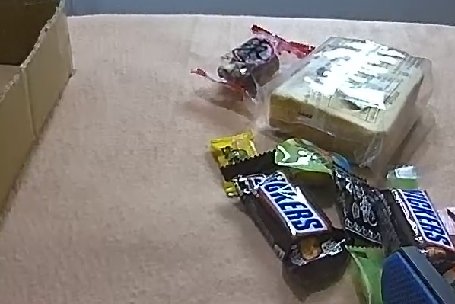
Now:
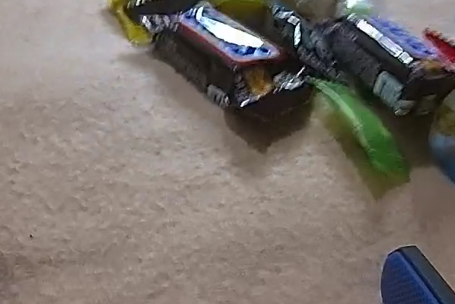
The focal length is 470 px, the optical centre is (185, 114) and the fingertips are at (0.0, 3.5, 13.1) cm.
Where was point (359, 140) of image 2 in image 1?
out of view
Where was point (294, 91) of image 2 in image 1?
[335, 256]
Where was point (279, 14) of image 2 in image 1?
[339, 182]
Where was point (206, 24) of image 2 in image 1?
[278, 196]
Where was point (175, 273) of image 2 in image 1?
out of view
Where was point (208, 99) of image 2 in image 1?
[274, 253]
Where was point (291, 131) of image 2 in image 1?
[327, 286]
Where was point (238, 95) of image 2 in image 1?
[292, 259]
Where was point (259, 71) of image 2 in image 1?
[311, 240]
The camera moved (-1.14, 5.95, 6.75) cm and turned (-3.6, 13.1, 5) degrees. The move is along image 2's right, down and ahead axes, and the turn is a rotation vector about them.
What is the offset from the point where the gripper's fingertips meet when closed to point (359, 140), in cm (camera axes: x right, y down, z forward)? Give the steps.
In image 1: out of view, so can't triangulate
Depth by eye ≈ 14.3 cm
Right of the camera ≈ 5.6 cm
Down from the camera ≈ 0.8 cm
From the fingertips = (right, down, depth) - fingertips = (5.6, 0.8, 14.3) - (0.0, 3.5, 13.1) = (5.6, -2.7, 1.2) cm
Would the fingertips close on that exact spot? no
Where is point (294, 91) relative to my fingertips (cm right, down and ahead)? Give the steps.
In image 1: (335, 256)
Lens distortion: too large to triangulate
Depth by eye ≈ 16.4 cm
Right of the camera = (x - centre x) * depth / focal length = (294 - 185) * 16.4 / 470 = 3.8 cm
Down from the camera = (y - centre y) * depth / focal length = (91 - 114) * 16.4 / 470 = -0.8 cm
From the fingertips = (right, down, depth) - fingertips = (3.8, -0.8, 16.4) - (0.0, 3.5, 13.1) = (3.8, -4.3, 3.3) cm
Would the fingertips close on that exact spot? no
